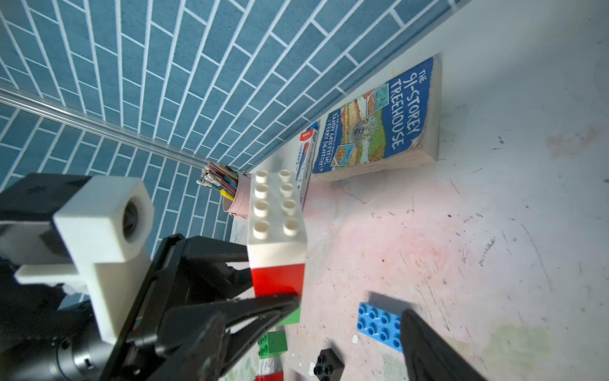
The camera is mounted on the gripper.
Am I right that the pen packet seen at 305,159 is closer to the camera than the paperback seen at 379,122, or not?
Nope
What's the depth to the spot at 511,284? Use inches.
7.4 inches
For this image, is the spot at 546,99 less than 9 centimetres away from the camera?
Nope
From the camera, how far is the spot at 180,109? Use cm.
55.9 centimetres
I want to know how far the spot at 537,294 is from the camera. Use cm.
17.6 centimetres
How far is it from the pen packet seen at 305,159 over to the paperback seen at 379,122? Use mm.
199 millimetres
